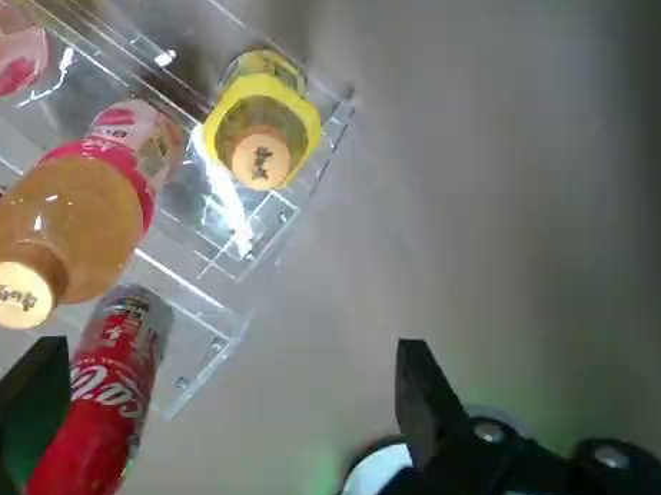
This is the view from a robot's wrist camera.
### left/right + up/down from the gripper's centerline to the red cola bottle at (108, 382)
Reply in plain English.
You point straight at the red cola bottle at (108, 382) after moving 2.8in to the left and 2.8in down.

### What planar nudge makes the fingers point straight at the yellow bottle at (259, 123)? Reply in plain English.
Centering the claw on the yellow bottle at (259, 123) means moving it 0.1in to the right and 2.2in up.

### Which way to the orange bottle at (72, 229) from the tool tip, left or right? Reply in plain English.
To line up with the orange bottle at (72, 229), the gripper must shift left.

### How far does the hand need to go straight ahead to be even with the red cola bottle at (108, 382)? Reply in plain English.
The along-axis distance from the fingertips to the red cola bottle at (108, 382) works out to 4.3in.

### What is the projected distance from the fingertips to the orange bottle at (72, 229) along the approach direction? Reply in plain English.
Looking down the gripper's axis, the fingertips are behind the orange bottle at (72, 229) by 3.2in.

### How far ahead, along the approach direction, is the yellow bottle at (259, 123) from the gripper fingers? Reply in plain English.
In the gripper's forward direction, the gap from the tips to the yellow bottle at (259, 123) measures 5.1in.

